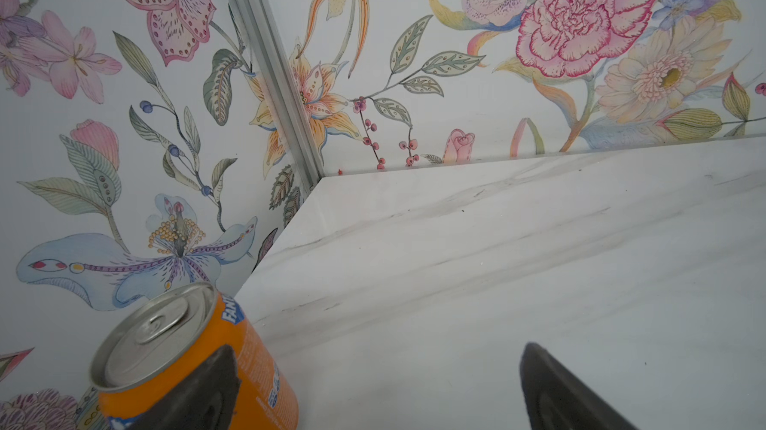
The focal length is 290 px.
The gap between the jaw tips and the orange soda can is about 0.102m.
